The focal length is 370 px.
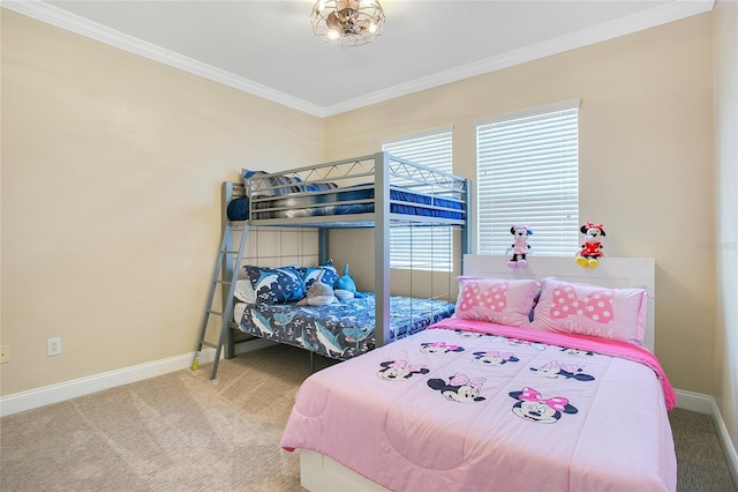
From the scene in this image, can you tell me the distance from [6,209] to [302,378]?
2327mm

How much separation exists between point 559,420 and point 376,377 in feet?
2.47

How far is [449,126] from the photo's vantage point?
3443mm

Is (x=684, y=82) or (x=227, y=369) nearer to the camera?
(x=684, y=82)

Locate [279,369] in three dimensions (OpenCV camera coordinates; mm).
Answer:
(-788, 1083, 3225)

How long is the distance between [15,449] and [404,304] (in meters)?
2.67

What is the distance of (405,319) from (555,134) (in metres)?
1.88

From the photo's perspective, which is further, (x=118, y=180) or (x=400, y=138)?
(x=400, y=138)

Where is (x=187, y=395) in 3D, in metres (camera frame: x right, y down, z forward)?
(-1.33, 1.09, 2.68)

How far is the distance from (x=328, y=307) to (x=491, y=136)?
2.06 meters

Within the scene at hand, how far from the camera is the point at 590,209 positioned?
275 centimetres

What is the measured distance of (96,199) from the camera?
8.96ft

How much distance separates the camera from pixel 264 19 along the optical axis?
2.56 metres

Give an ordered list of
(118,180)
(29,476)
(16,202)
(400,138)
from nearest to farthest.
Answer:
1. (29,476)
2. (16,202)
3. (118,180)
4. (400,138)

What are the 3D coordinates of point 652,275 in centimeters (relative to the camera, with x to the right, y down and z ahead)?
(188, 20, 243)

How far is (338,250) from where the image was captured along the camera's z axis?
4.37 meters

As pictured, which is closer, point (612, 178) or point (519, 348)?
point (519, 348)

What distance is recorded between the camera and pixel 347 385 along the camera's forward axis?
1609mm

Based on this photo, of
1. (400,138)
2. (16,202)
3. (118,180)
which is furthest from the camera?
(400,138)

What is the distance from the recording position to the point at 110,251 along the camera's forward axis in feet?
9.20

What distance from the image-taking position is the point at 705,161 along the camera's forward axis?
2.36 metres

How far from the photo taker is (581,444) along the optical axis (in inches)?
44.6

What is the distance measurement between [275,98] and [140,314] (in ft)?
8.09
